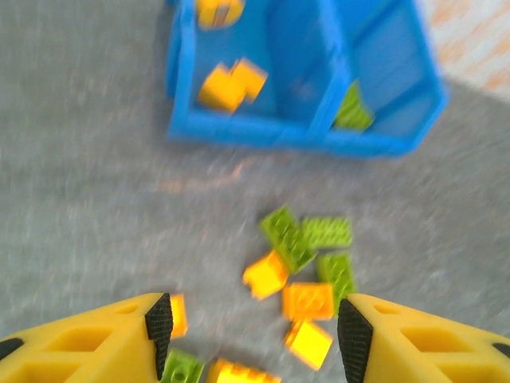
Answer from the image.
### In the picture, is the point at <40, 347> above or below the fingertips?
below

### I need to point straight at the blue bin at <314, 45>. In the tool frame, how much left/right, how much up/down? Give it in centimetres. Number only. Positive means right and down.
+6.0, -6.8

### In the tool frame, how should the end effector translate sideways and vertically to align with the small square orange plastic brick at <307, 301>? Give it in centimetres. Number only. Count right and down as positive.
+5.3, +16.8

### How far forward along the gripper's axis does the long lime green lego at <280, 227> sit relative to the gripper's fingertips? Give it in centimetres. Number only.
21.8

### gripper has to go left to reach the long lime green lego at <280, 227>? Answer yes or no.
no

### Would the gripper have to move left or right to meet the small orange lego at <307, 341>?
right

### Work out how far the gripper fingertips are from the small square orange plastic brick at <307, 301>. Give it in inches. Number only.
9.7

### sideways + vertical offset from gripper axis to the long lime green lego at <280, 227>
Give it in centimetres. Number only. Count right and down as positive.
+2.7, +10.8

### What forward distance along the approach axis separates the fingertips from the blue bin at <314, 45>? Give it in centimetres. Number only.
29.2

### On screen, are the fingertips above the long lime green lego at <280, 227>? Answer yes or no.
no

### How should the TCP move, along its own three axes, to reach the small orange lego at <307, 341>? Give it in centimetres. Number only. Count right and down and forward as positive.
+5.3, +19.8, +14.8

